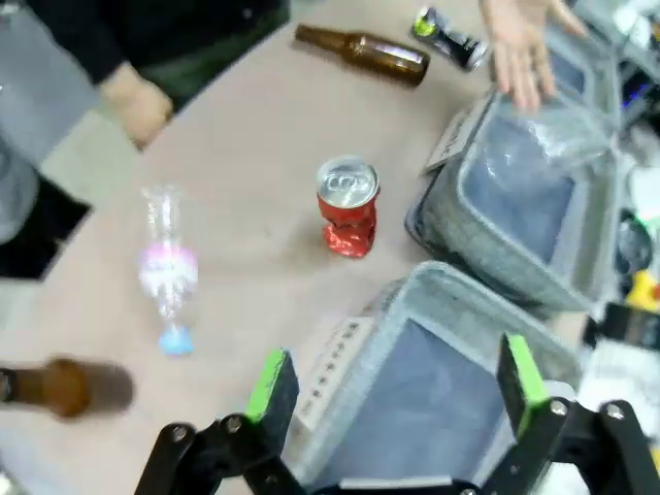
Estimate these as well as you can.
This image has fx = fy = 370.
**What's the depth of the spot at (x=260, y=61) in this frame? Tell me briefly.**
18.9 inches from the camera.

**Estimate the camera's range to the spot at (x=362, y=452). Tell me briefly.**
13.1 inches or so.

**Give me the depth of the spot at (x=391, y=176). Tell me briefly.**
About 17.6 inches.

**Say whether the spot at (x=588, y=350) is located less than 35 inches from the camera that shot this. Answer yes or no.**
yes

